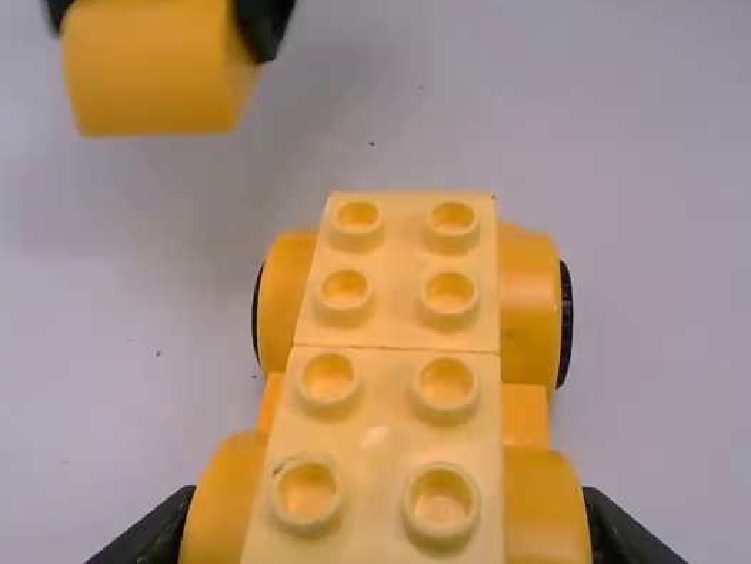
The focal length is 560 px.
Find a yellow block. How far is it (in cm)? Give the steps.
Pixel: (157, 62)
Edge pixels: (65, 70), (245, 46)
Apparent span = √((245 − 65)² + (70 − 46)²) = 182 px
Physical span ≈ 3.3 cm
Depth = focal length × physical span / apparent span = 560 × 3.3 / 182 = 10.2 cm
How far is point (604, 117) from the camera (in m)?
0.181
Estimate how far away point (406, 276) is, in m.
0.094
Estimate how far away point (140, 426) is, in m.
0.123
